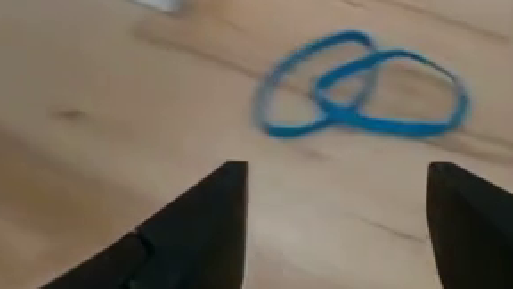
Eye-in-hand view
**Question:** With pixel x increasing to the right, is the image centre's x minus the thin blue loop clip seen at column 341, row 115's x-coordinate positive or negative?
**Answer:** negative

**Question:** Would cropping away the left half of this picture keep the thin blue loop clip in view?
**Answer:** yes

